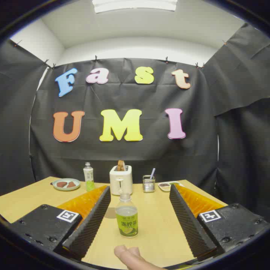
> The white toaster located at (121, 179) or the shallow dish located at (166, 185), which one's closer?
white toaster
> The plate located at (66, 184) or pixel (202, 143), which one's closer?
plate located at (66, 184)
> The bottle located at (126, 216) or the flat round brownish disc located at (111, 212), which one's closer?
bottle
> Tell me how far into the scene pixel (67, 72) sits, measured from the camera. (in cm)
99.7
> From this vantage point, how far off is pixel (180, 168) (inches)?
36.4
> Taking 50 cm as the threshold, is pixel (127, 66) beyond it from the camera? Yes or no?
Yes
